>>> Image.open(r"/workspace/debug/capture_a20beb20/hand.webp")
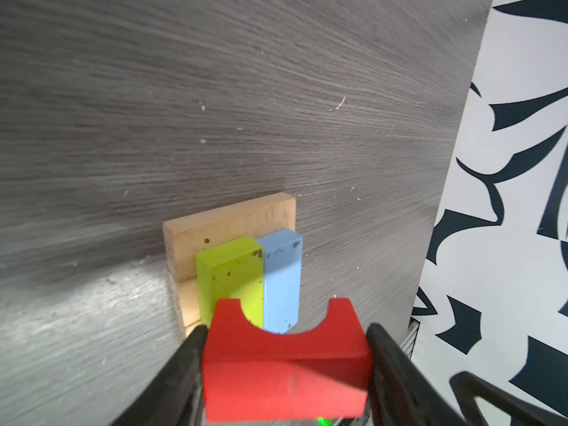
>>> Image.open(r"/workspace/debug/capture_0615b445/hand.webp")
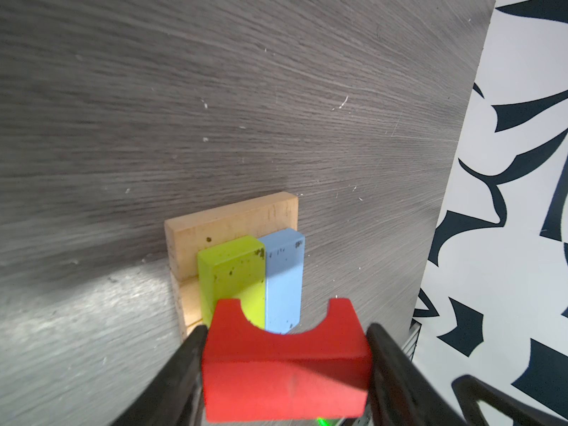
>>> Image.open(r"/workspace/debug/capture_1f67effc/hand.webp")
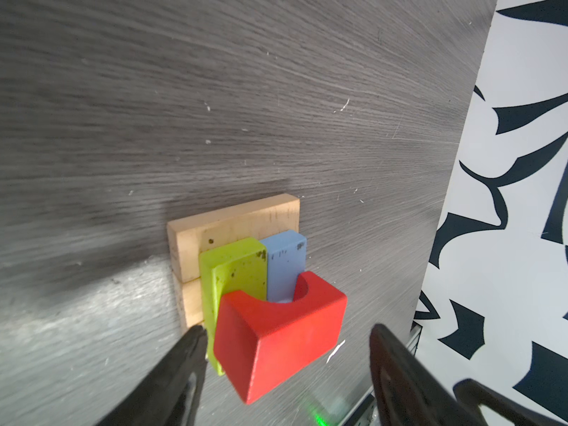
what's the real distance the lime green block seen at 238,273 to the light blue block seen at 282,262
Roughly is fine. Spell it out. three centimetres
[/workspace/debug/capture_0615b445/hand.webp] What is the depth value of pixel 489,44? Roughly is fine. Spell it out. thirty-nine centimetres
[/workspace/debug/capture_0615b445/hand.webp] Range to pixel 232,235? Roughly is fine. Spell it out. twelve centimetres
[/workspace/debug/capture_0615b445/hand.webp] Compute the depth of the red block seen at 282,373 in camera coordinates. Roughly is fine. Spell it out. seven centimetres
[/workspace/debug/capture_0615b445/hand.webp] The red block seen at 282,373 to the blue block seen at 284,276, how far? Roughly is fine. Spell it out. six centimetres
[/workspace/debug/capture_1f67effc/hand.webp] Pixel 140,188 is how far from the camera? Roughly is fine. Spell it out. ten centimetres
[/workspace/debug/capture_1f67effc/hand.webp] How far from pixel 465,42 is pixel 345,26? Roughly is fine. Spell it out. twenty-six centimetres
